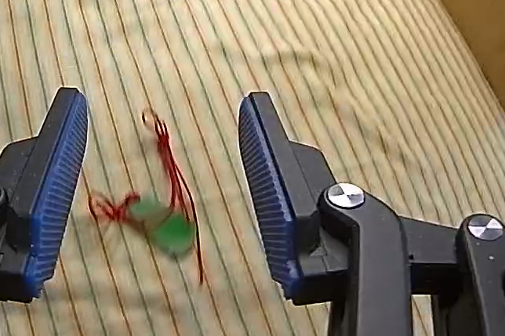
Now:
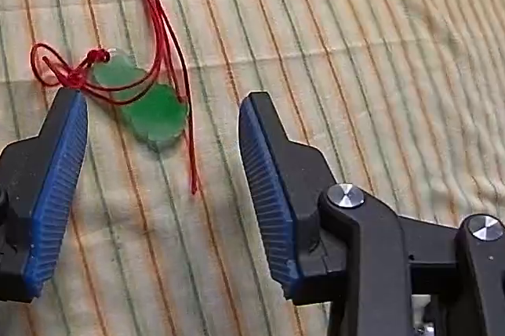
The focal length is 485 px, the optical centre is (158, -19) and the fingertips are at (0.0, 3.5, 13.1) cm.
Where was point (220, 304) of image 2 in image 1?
out of view
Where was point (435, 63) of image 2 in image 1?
[389, 177]
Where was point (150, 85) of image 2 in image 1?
[169, 214]
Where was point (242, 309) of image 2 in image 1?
out of view
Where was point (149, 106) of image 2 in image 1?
[169, 229]
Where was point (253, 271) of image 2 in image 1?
[246, 331]
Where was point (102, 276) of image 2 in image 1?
out of view
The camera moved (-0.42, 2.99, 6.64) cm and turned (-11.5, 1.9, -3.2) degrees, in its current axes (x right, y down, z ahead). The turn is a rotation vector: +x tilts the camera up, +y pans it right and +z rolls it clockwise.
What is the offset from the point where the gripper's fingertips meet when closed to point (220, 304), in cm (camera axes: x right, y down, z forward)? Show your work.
Match in image 1: out of view, so can't triangulate
Estimated depth ~ 11.6 cm
Right of the camera ~ 1.8 cm
Down from the camera ~ 9.3 cm
Offset = (right, down, depth) - fingertips = (1.8, 9.3, 11.6) - (0.0, 3.5, 13.1) = (1.8, 5.8, -1.5) cm
Is that point where the fingertips would close? no
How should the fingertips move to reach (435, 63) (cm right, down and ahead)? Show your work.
Match in image 1: (389, 177)
Lens distortion: noticeable, but triangulation still works here
Corrected for the turn = (389, 177) rotated by (11.5, -1.9, 3.2) degrees = (349, 80)
Shift in x = 349 - 435 = -86 px
Pixels from centre = 349 - 158 = 191 px
Depth = (focal length * move right - pixels from centre * move ahead) / shift = (485 * (-0.42) - 191 * 6.64) / (-86) = (-203.7 - 1268.24) / (-86) = -1471.94 / (-86) = 17.1 cm
Right of the camera ~ 11.2 cm
Down from the camera ~ 3.3 cm
Offset = (right, down, depth) - fingertips = (11.2, 3.3, 17.1) - (0.0, 3.5, 13.1) = (11.2, -0.2, 4.0) cm
Is that point where the fingertips would close? no
